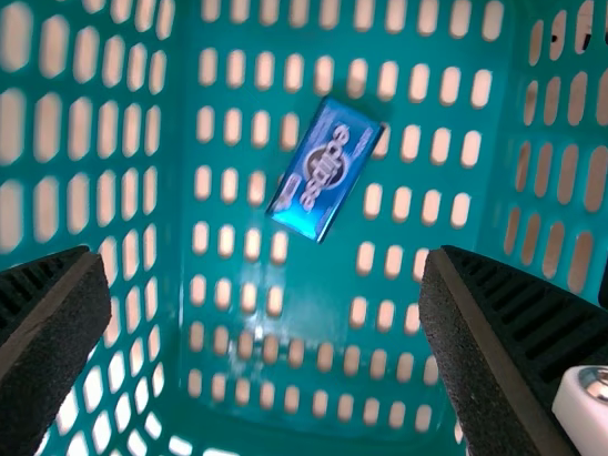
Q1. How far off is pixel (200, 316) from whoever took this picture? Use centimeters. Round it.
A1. About 30 centimeters.

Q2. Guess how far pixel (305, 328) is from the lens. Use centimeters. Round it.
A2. About 30 centimeters.

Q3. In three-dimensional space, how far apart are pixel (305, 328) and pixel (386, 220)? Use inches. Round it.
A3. About 4 inches.

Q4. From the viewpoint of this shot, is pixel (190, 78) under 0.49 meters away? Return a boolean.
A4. True

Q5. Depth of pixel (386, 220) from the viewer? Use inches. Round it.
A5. About 11 inches.

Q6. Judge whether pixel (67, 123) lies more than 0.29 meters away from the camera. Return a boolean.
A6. False

